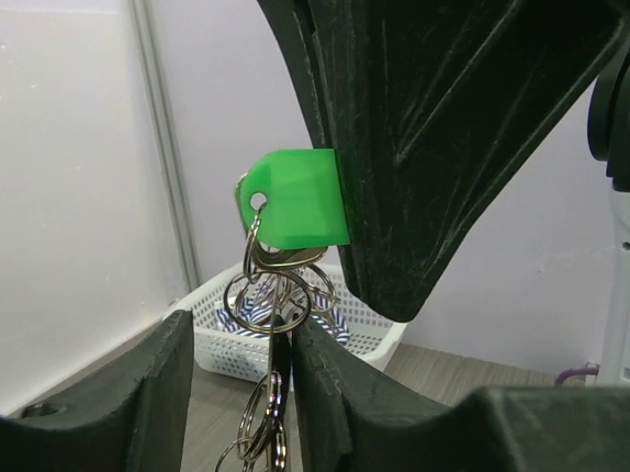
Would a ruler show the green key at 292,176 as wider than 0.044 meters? No.
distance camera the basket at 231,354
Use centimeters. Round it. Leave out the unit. 68
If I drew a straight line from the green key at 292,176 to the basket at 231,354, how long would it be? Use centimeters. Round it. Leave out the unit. 60
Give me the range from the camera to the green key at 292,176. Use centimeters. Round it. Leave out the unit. 10
